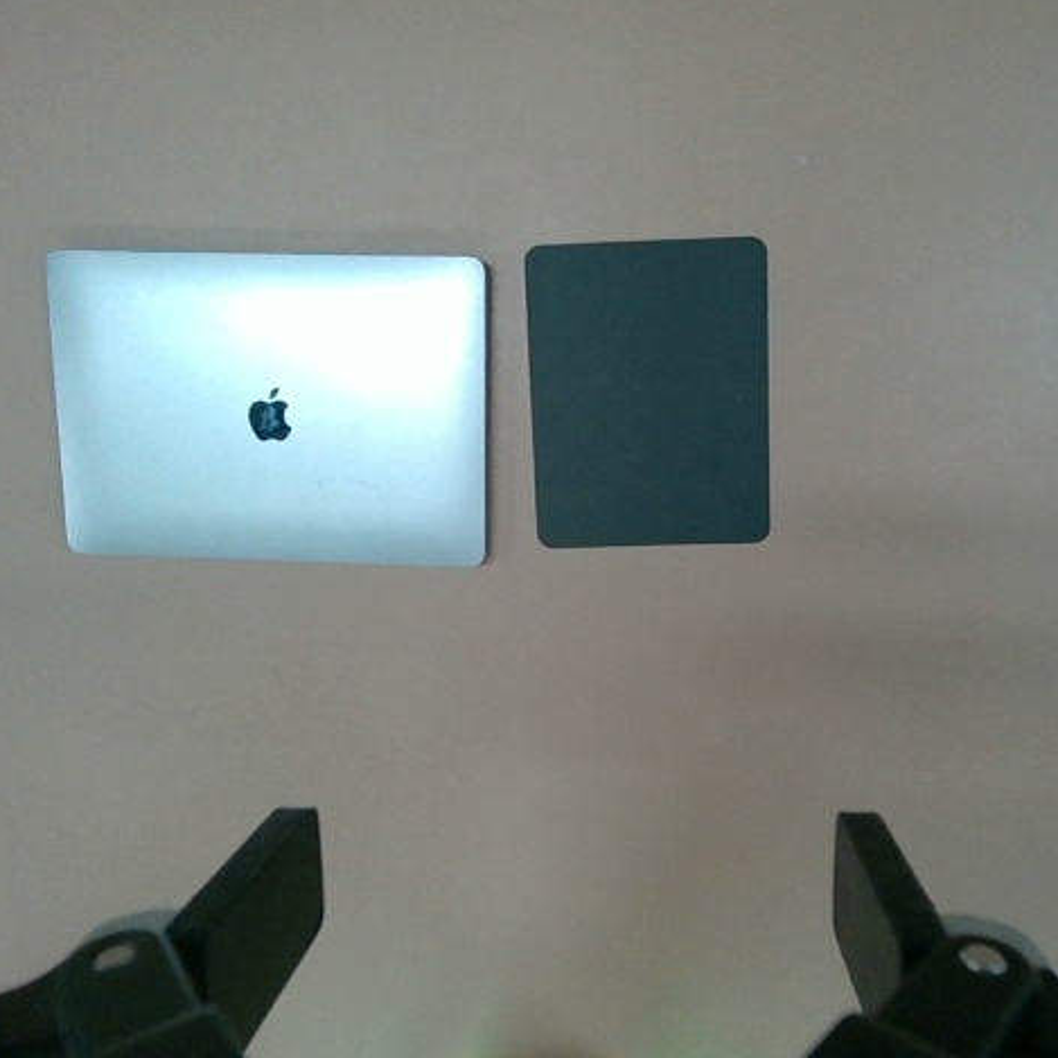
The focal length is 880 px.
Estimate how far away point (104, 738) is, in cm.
65.4
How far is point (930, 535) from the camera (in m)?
0.615
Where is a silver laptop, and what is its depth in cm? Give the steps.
Pixel: (260, 404)
Edge pixels: (57, 404), (483, 412)
Size in the image = sqrt((483 - 57)**2 + (412 - 404)**2) = 426 px
Physical size ~ 30.5 cm
Depth = focal length * physical size / size in the image = 880 * 30.5 / 426 = 63.0 cm
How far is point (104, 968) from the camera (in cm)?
10.2
